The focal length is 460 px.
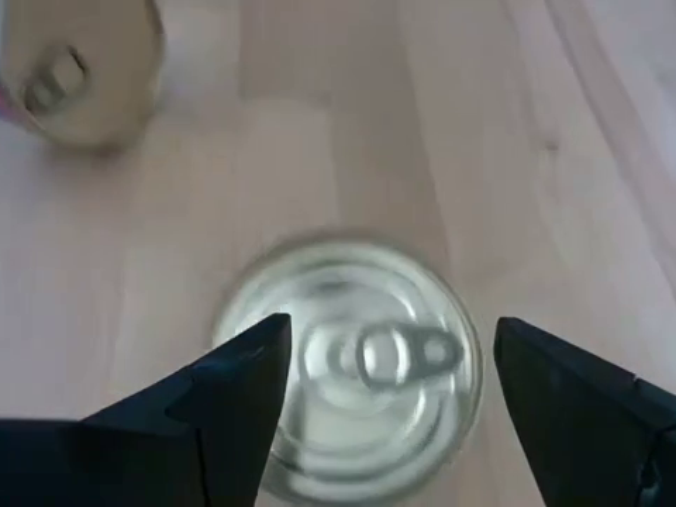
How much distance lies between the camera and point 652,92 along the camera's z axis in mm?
233

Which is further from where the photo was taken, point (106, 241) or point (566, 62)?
point (566, 62)

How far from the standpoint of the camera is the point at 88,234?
0.200 m

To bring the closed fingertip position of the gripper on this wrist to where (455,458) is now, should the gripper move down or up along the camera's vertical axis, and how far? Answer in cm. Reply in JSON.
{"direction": "down", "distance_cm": 5.1}

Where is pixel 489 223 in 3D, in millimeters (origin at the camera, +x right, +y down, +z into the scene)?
(67, -13, 200)

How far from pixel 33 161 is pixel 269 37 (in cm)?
13.6

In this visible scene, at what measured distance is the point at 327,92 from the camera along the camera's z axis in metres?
0.236

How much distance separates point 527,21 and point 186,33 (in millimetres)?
193

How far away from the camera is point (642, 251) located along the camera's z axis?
0.630 ft

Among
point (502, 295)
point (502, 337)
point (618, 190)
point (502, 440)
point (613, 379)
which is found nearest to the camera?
point (613, 379)

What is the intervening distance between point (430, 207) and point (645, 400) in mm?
145

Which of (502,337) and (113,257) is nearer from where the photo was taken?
(502,337)

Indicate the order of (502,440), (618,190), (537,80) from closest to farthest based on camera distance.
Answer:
(502,440) → (618,190) → (537,80)

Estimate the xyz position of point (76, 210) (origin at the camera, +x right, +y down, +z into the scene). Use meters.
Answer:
(-0.116, -0.019, 0.206)

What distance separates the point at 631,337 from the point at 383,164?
12.7 cm

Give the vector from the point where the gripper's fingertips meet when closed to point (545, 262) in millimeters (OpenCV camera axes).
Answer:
(75, -17, 82)

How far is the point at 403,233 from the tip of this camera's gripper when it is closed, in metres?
0.095

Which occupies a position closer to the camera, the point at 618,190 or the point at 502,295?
the point at 502,295

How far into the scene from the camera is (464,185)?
20.9 centimetres

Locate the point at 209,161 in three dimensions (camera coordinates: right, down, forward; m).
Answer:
(-0.060, -0.043, 0.217)

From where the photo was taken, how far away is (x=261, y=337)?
9.0cm

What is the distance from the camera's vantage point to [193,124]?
0.227m

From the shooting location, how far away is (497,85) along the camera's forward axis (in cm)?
23.7

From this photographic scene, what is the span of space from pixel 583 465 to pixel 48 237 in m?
0.213

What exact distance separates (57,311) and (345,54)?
187 mm

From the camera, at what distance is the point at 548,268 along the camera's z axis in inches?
7.45

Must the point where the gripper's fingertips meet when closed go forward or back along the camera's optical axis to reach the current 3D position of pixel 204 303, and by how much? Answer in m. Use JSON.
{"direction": "forward", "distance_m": 0.076}
